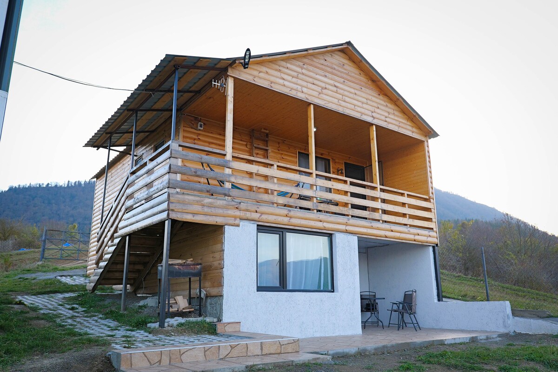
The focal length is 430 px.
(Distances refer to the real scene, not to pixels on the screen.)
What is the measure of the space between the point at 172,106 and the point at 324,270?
5787 millimetres

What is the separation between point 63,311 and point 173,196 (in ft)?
14.5

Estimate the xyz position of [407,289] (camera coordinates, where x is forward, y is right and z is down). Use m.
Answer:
(13.07, 3.88, 3.14)

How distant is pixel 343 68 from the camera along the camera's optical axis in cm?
1247

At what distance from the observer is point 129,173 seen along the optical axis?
410 inches

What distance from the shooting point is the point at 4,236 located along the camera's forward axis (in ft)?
98.2

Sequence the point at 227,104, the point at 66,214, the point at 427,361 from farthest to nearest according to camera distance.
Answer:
the point at 66,214 > the point at 227,104 > the point at 427,361

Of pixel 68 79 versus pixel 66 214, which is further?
pixel 66 214

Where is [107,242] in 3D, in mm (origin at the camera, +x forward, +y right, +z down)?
(11227, -4460, 1471)

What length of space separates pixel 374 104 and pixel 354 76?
102cm

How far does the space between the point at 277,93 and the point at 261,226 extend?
3.39m

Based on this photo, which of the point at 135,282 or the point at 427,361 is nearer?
the point at 427,361

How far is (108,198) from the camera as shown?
17.7 m

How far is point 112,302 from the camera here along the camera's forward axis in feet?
36.6

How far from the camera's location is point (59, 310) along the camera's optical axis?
9945 mm

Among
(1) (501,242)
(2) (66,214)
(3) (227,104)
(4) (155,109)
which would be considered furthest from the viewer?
(2) (66,214)

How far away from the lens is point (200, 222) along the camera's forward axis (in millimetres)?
8156

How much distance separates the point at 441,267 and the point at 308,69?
22.8 metres

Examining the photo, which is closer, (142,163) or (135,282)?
(142,163)

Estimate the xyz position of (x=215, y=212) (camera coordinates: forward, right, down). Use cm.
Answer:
(840, -124, 52)

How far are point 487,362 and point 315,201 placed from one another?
5.01 metres

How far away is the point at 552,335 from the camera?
1016cm

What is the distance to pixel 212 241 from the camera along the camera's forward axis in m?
8.81
